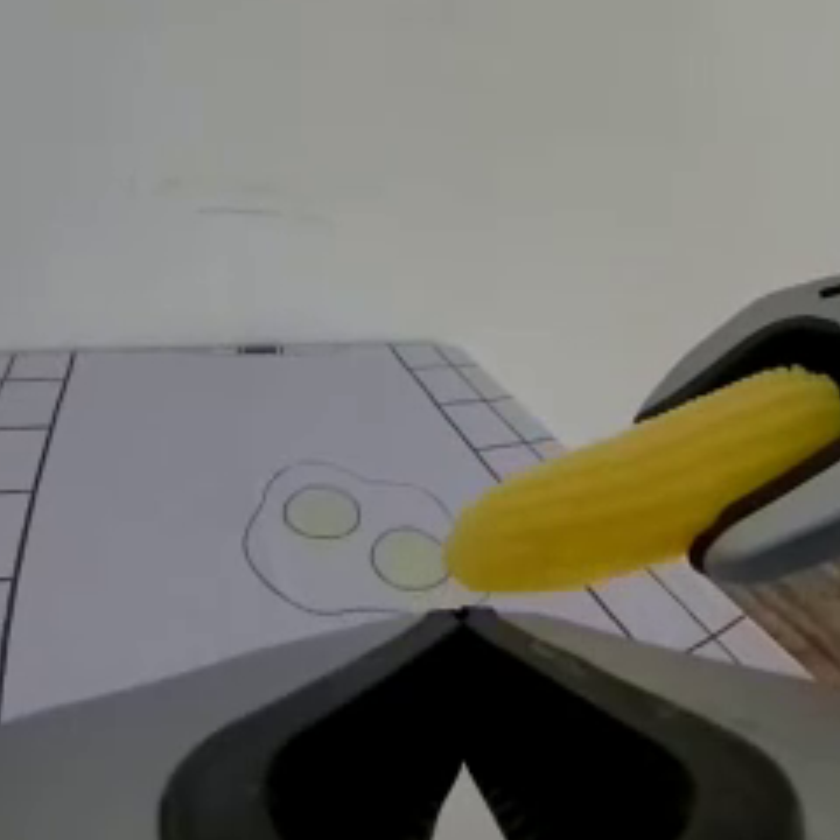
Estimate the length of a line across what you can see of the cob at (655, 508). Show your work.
True span ≈ 4.5 cm
Endpoints: (623, 431), (676, 557)
Span in pixels = √((676 − 623)² + (557 − 431)²) = 137 px
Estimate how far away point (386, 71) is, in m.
0.428
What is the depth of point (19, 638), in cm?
18.1
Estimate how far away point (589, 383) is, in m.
0.721
